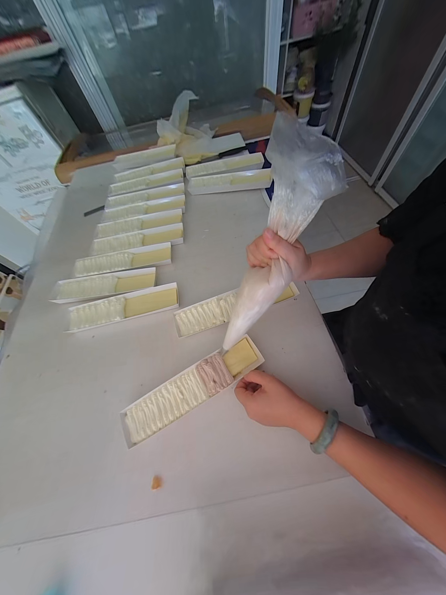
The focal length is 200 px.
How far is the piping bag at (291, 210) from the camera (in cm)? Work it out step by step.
Edges: (281, 112), (226, 352)
Real size ≈ 37.9 cm
Apparent size = √((281 - 226)² + (352 - 112)²) = 246 px
Distance from the camera = focal length × real size / apparent size = 200 × 37.9 / 246 = 30.8 cm
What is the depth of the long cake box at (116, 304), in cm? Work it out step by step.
Edges: (68, 320), (178, 294)
Real size ≈ 29.2 cm
Apparent size = √((178 - 68)² + (320 - 294)²) = 113 px
Distance from the camera = focal length × real size / apparent size = 200 × 29.2 / 113 = 51.7 cm
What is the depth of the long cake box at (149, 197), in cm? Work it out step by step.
Edges: (105, 203), (184, 188)
Real size ≈ 29.7 cm
Apparent size = √((184 - 105)² + (203 - 188)²) = 80 px
Distance from the camera = focal length × real size / apparent size = 200 × 29.7 / 80 = 74.2 cm
